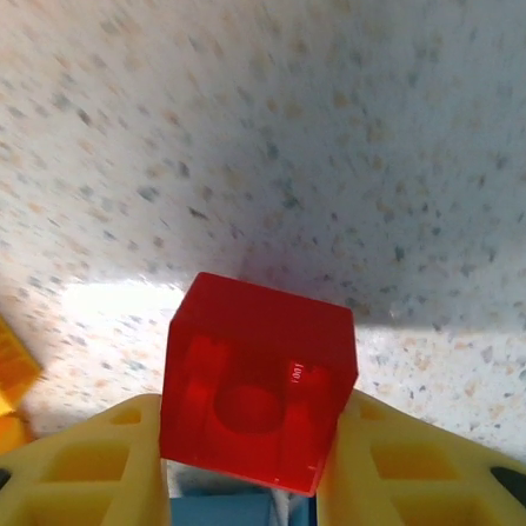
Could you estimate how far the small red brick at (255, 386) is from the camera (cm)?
7.7 cm

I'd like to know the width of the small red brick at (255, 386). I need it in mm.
30 mm

